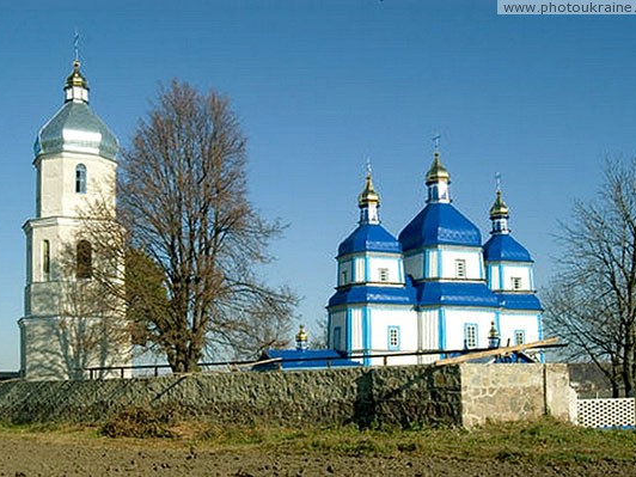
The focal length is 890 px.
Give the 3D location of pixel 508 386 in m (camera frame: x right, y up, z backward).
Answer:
(3.54, -2.75, -16.65)

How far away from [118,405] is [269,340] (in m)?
6.11

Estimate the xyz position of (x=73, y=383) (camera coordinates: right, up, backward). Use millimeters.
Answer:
(-6400, -3787, -23380)

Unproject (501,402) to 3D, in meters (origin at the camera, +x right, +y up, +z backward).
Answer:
(3.38, -3.02, -16.52)

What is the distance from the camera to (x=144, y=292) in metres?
25.7

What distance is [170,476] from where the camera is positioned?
12.5 metres

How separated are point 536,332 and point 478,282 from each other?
404cm

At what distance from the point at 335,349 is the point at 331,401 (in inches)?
818

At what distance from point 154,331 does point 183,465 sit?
40.5 feet

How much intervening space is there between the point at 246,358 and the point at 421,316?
13998 mm

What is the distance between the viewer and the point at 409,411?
55.5 feet

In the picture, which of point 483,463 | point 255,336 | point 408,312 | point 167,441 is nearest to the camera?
point 483,463

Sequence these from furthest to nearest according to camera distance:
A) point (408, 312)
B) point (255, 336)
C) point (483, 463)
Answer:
point (408, 312) > point (255, 336) > point (483, 463)

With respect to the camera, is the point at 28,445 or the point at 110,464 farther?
the point at 28,445

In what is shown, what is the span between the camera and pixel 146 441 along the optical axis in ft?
61.4

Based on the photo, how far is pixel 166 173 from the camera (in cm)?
2661

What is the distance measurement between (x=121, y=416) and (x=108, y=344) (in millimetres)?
8006

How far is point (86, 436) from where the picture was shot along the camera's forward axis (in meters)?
20.5

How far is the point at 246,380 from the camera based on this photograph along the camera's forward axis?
63.6 ft

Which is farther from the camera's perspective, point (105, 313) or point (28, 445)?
point (105, 313)

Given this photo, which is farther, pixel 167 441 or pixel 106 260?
pixel 106 260

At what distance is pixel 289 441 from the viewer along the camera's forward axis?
16684 mm

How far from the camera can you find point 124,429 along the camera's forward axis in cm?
1988
